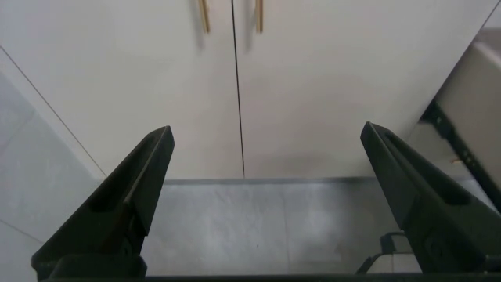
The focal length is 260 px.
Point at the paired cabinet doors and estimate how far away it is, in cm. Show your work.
Location: (234, 86)
Edges: (37, 89), (437, 89)
Apparent size = 437 - 37 = 400 px
Actual size: about 75.7 cm
Depth = focal length * actual size / apparent size = 260 * 75.7 / 400 = 49.2 cm
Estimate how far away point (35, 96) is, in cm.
49.0
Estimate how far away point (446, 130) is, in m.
0.50
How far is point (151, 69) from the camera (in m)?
0.44
